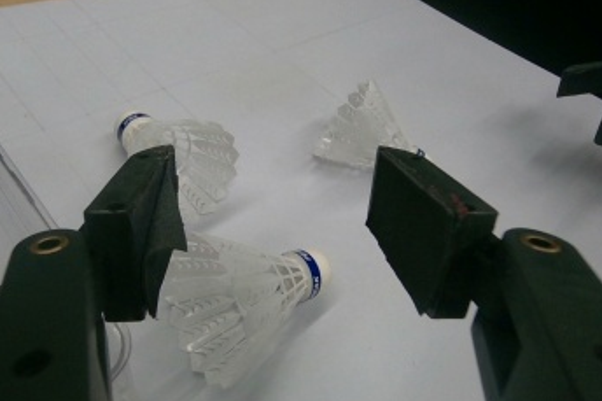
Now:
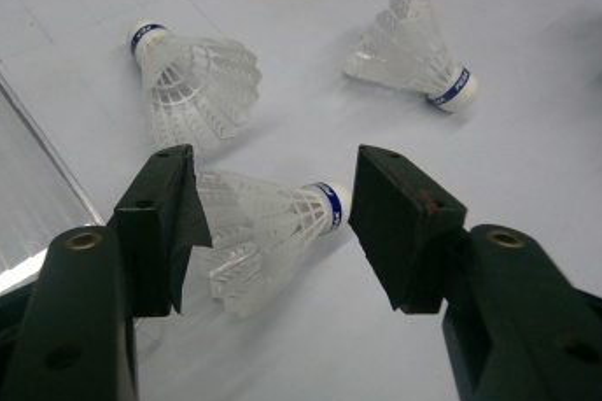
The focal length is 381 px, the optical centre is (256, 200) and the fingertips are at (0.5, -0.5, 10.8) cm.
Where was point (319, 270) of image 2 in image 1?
[302, 340]
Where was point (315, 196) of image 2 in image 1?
[294, 262]
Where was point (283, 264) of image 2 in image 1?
[266, 324]
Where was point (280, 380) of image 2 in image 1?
out of view
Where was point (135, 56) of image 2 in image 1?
[121, 141]
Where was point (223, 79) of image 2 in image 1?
[202, 160]
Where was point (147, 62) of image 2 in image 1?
[133, 143]
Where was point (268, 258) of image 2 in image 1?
[250, 317]
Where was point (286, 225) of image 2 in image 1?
[266, 284]
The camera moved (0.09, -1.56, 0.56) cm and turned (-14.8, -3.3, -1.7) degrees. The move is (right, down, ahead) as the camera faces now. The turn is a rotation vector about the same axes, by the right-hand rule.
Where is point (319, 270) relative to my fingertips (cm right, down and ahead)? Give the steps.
In image 1: (302, 340)
Lens distortion: small
With the camera's turn undone = (302, 340) rotated by (14.8, 3.3, 1.7) degrees = (319, 238)
Shift in y = 238 - 270 = -32 px
Pixels from centre = 238 - 200 = 38 px
Depth = (focal length · move down - pixels from centre · move ahead) / shift = (381 · (-1.56) - 38 · 0.56) / (-32) = (-594.36 - 21.28) / (-32) = -615.64 / (-32) = 19.2 cm
Right of the camera = (x - centre x) · depth / focal length = (319 - 256) · 19.2 / 381 = 3.2 cm
Down from the camera = (y - centre y) · depth / focal length = (270 - 200) · 19.2 / 381 = 3.5 cm
Offset = (right, down, depth) - fingertips = (3.2, 3.5, 19.2) - (0.5, -0.5, 10.8) = (2.7, 4.0, 8.4) cm
Between the fingers? no
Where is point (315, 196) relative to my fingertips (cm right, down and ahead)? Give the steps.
In image 1: (294, 262)
Lens distortion: small
With the camera's turn undone = (294, 262) rotated by (14.8, 3.3, 1.7) degrees = (316, 164)
Shift in y = 164 - 196 = -32 px
Pixels from centre = 164 - 200 = -36 px
Depth = (focal length · move down - pixels from centre · move ahead) / shift = (381 · (-1.56) - (-36) · 0.56) / (-32) = (-594.36 - (-20.16)) / (-32) = -574.2 / (-32) = 17.9 cm
Right of the camera = (x - centre x) · depth / focal length = (315 - 256) · 17.9 / 381 = 2.8 cm
Down from the camera = (y - centre y) · depth / focal length = (196 - 200) · 17.9 / 381 = -0.2 cm
Offset = (right, down, depth) - fingertips = (2.8, -0.2, 17.9) - (0.5, -0.5, 10.8) = (2.3, 0.3, 7.1) cm
Between the fingers? no
